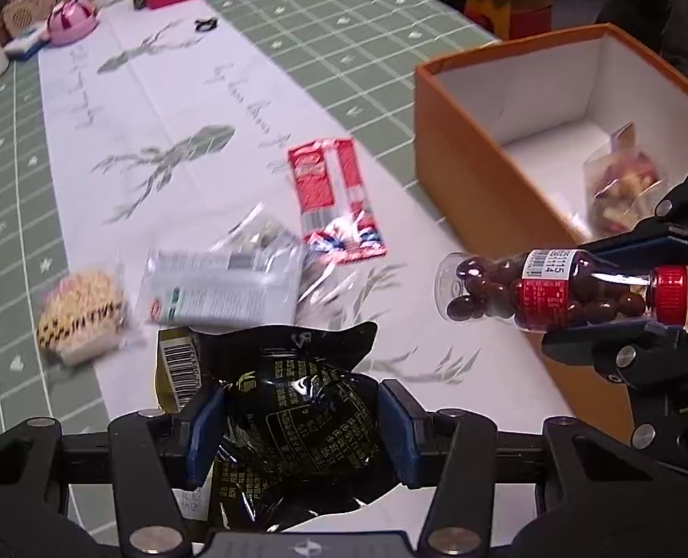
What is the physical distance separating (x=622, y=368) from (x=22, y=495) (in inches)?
5.63

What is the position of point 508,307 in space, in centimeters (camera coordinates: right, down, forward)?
(5.8, 1.0, 17.3)

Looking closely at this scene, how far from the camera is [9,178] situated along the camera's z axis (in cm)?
49.9

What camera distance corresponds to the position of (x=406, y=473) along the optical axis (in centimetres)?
10.8

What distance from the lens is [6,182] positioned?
496mm

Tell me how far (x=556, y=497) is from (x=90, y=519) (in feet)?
1.05

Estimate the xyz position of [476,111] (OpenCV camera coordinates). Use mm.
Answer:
(109, -136, 391)

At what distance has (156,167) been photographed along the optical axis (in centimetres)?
47.2

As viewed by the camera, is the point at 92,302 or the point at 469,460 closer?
the point at 469,460

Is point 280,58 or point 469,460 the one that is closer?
point 469,460

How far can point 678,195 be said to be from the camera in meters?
0.14

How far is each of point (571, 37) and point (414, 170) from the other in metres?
0.19

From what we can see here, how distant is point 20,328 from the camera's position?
377mm

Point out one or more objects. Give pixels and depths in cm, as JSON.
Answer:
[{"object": "black foil snack bag", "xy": [297, 429], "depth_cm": 13.7}]

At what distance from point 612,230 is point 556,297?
0.699 feet

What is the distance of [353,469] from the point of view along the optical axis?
14.1 centimetres

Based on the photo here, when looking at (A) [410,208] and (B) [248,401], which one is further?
(A) [410,208]

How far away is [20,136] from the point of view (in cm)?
54.8
